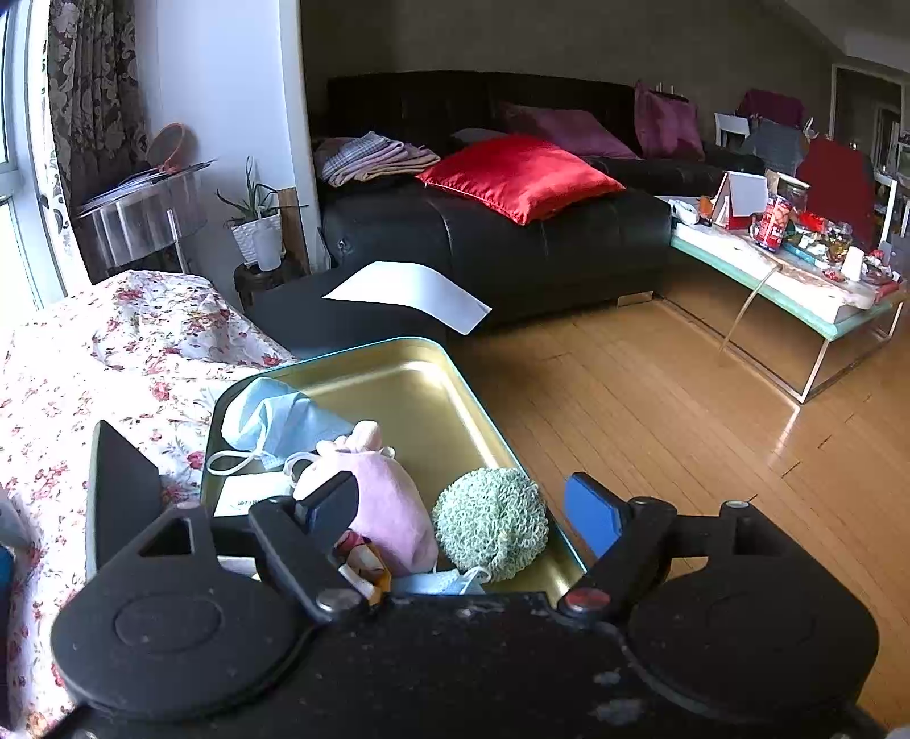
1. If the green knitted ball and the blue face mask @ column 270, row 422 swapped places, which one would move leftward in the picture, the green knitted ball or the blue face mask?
the green knitted ball
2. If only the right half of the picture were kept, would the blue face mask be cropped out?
yes
